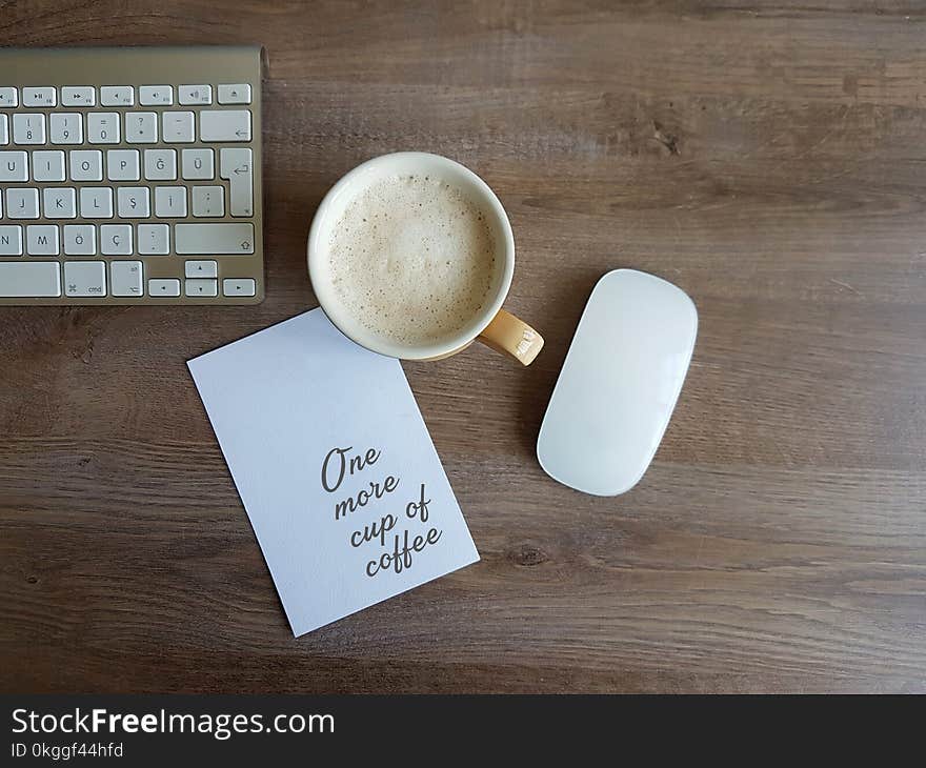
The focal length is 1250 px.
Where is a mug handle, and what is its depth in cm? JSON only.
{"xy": [511, 338], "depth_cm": 59.0}
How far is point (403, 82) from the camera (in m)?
0.637
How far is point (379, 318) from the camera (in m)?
0.591
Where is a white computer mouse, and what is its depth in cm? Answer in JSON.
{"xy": [619, 383], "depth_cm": 62.1}
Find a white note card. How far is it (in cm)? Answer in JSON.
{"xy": [330, 467], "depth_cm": 64.7}
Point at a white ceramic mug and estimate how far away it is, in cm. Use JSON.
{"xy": [504, 263], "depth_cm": 58.2}
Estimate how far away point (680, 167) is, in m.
0.637
